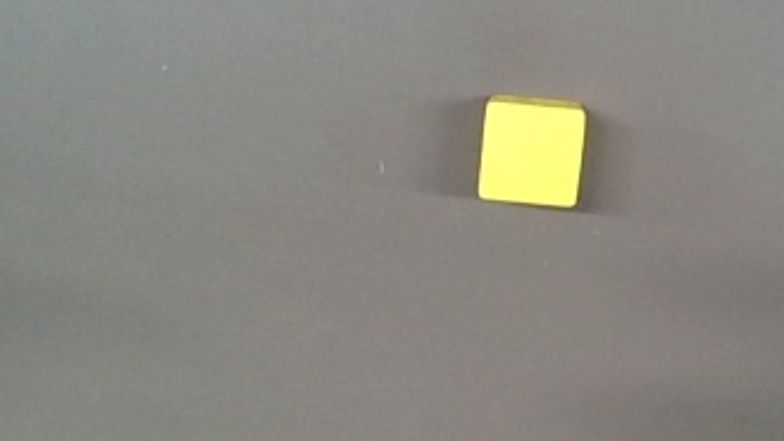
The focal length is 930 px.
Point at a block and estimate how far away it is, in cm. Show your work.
Pixel: (534, 156)
Opposite edges: (480, 146), (586, 158)
Apparent span = √((586 - 480)² + (158 - 146)²) = 107 px
Actual span ≈ 5.3 cm
Distance from the camera = focal length · actual span / apparent span = 930 · 5.3 / 107 = 46.1 cm
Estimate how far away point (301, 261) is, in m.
0.525
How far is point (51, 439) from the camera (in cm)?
55.5
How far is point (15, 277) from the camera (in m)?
0.532
